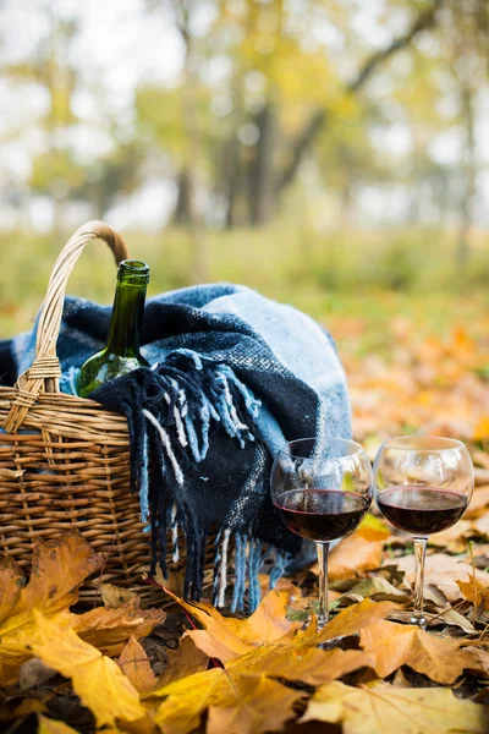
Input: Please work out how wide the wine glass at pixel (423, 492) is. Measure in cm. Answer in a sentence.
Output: A grasp on the wine glass at pixel (423, 492) requires a jaw opening of about 8.9 cm.
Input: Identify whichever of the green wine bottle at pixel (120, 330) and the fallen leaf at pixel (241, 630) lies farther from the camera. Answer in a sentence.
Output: In this photo, of the green wine bottle at pixel (120, 330) and the fallen leaf at pixel (241, 630), the more distant one is the green wine bottle.
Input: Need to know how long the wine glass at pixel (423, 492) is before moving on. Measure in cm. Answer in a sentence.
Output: End to end, the wine glass at pixel (423, 492) spans about 18.0 cm.
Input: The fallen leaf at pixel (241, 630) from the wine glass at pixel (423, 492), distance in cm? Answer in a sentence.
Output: A straight line from the fallen leaf at pixel (241, 630) to the wine glass at pixel (423, 492) would be 21.4 cm long.
